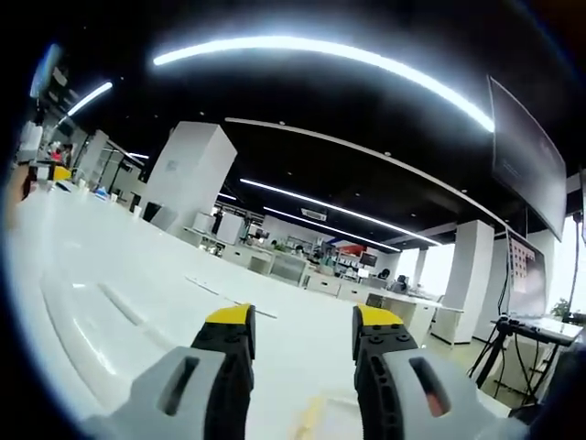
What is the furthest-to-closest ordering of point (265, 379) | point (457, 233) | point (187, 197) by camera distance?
1. point (457, 233)
2. point (187, 197)
3. point (265, 379)

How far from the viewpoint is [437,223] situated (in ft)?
13.106

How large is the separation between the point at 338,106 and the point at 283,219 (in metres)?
3.216

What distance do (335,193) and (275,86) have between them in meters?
2.876

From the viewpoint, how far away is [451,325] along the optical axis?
99.51 inches

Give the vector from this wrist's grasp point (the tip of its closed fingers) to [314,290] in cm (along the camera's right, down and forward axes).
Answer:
(10.9, 76.2, 217.0)

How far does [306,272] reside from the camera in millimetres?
2214

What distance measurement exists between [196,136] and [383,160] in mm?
3244

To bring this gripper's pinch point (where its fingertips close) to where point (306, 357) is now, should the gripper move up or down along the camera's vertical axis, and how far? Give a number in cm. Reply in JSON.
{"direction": "down", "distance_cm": 18.8}

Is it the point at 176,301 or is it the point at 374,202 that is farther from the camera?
the point at 374,202

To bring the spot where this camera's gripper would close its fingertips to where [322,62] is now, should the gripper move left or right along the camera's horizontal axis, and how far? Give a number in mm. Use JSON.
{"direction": "right", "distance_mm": 184}

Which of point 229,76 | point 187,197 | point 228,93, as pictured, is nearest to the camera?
point 229,76

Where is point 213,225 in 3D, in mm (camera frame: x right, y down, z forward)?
(-1419, 17, 2785)

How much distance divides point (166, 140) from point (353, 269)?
5.150m

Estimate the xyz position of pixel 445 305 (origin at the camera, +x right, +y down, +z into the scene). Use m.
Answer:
(3.038, 1.765, 3.083)

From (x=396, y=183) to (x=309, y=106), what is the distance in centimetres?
211.8

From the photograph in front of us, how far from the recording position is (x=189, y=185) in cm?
265.1

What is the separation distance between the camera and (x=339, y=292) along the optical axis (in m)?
2.285

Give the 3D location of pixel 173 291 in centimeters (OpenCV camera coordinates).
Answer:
(-30.3, 15.5, 35.2)

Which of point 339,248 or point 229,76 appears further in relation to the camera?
point 339,248

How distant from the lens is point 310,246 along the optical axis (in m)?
4.734

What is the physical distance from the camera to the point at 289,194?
4850mm

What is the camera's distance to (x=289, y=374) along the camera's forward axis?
222mm

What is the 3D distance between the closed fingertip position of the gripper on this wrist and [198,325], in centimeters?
27.0

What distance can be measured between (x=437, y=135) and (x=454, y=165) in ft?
2.265

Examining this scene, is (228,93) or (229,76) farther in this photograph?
(228,93)

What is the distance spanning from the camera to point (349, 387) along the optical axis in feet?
0.694
